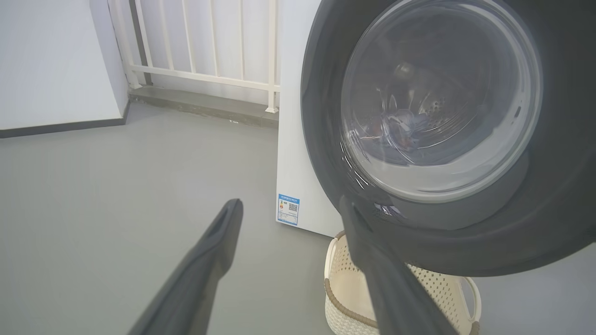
Guess how far the white railing at pixel column 213, row 46 is from the lens. (Unit: cm) Tell me briefly.

138.8 cm or so.

Judging by depth only, is the small blue label at pixel column 288, row 210 nearer to the viewer than point column 62, row 191?

Yes.

What's the depth to point column 95, row 142, in cm? Answer in a sentence.

Point column 95, row 142 sits about 115.3 cm away.

Which has more distance from the camera: point column 442, row 88 or point column 95, row 141? Answer in a sentence.

It would be point column 95, row 141.

From the camera, how far is point column 233, row 18, in cm? Tell me briefly.

About 127.2 cm from the camera.

What's the camera depth reading for point column 368, row 141, in cm? Tell me briefly.

55.1 cm.

